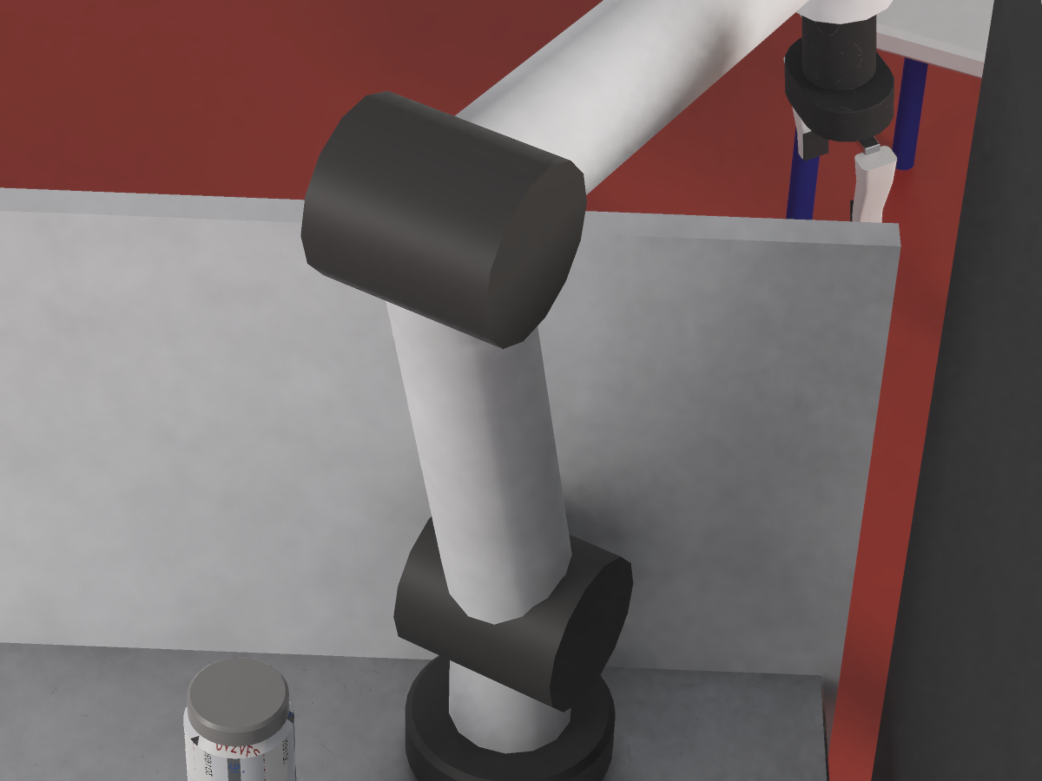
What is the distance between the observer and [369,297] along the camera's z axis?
5.427 ft

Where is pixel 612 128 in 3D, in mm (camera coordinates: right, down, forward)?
(46, -131, 1499)

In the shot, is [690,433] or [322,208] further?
[690,433]

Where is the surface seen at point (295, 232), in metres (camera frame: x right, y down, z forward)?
(-0.122, -0.086, 1.625)

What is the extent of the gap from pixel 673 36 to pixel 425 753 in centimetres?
45.8

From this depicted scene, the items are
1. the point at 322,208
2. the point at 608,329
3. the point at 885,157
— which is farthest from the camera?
the point at 885,157

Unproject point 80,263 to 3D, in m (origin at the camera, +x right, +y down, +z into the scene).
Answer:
(-0.242, -0.070, 1.644)

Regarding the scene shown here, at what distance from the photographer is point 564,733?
1.756 m

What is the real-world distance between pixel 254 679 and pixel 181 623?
0.658 ft

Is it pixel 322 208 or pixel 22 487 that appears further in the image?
pixel 22 487

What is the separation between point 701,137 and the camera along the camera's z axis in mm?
3572

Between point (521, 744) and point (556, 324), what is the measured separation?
10.01 inches

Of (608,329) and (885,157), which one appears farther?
(885,157)

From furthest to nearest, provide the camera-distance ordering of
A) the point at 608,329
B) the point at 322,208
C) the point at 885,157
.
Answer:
the point at 885,157, the point at 608,329, the point at 322,208

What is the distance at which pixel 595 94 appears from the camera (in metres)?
1.494

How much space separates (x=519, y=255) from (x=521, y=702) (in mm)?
397

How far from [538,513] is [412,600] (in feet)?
0.417

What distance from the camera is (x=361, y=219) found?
55.29 inches

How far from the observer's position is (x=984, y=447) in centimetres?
150.9

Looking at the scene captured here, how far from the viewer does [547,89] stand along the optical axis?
4.853ft

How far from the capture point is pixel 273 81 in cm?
363.5

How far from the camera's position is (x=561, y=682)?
1.675 metres

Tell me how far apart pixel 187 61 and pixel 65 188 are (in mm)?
285
